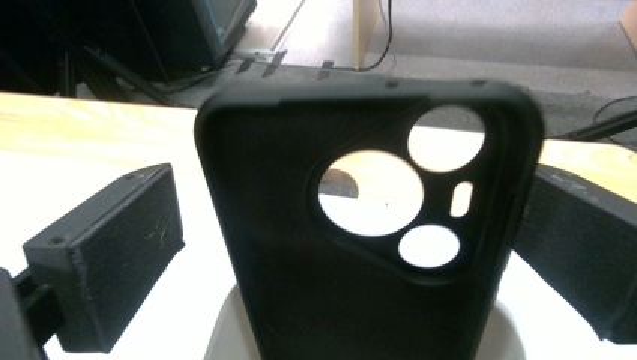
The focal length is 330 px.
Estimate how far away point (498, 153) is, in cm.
7.4
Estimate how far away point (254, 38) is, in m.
1.682
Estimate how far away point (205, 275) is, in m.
0.218
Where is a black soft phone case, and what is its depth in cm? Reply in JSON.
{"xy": [343, 303], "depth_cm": 10.1}
